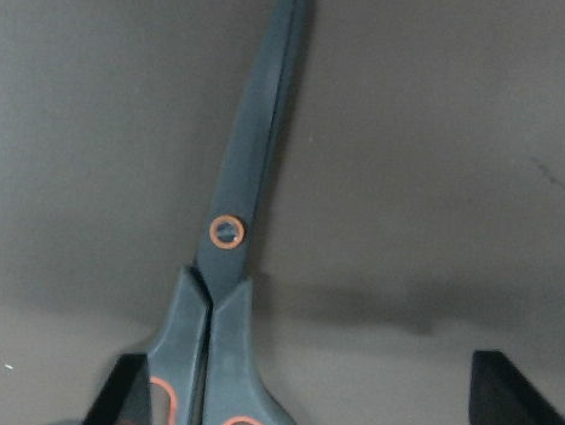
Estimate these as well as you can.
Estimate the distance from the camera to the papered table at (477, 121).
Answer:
It's roughly 17.2 cm from the lens.
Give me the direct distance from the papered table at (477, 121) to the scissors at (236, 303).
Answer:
That's roughly 9.2 cm.
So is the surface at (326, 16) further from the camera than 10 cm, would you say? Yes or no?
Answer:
Yes.
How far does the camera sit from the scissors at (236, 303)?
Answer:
I'd say 18.0 cm.
